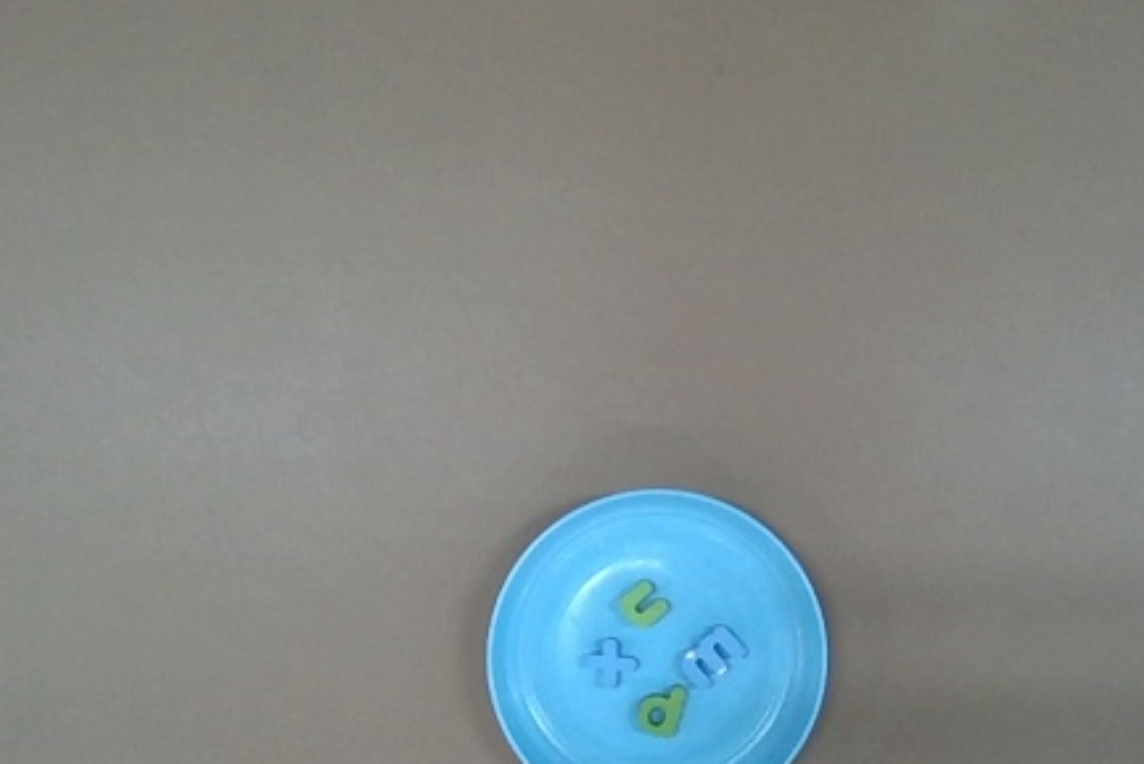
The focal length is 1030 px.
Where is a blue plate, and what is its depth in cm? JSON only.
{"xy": [656, 627], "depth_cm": 61.9}
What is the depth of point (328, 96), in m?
0.609
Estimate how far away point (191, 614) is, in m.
0.620
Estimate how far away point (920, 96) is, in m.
0.616
